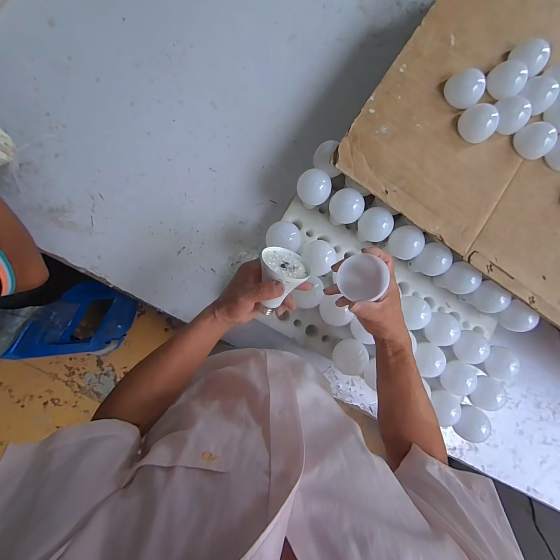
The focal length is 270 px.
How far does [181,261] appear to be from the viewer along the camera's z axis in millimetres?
623

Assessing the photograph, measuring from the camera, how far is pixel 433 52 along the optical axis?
1.713 feet

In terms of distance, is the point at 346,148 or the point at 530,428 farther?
the point at 530,428

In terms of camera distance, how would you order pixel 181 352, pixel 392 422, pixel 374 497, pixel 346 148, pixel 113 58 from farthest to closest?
pixel 113 58, pixel 346 148, pixel 392 422, pixel 181 352, pixel 374 497

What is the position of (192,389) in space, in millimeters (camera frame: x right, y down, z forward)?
(-131, 164, 410)

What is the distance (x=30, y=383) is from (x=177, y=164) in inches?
52.78

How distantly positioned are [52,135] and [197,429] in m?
0.708

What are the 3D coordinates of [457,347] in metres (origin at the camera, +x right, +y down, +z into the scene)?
(0.359, 0.136, 0.552)

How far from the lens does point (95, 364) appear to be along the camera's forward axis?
1294mm

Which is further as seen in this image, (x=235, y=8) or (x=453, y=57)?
(x=235, y=8)

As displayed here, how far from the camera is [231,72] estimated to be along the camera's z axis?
67.4 centimetres

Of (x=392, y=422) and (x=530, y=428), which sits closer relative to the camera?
(x=392, y=422)

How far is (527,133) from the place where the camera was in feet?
1.683

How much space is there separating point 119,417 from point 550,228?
2.643ft

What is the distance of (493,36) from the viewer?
536 mm

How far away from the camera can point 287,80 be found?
2.280 feet

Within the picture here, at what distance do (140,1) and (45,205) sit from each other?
21.16 inches

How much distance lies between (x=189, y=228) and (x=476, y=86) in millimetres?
629

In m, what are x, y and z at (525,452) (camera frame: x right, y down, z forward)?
(0.638, 0.448, 0.712)

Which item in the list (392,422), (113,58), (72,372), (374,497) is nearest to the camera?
(374,497)

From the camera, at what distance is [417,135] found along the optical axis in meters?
0.515

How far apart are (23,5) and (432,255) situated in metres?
1.036

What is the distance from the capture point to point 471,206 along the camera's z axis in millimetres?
516
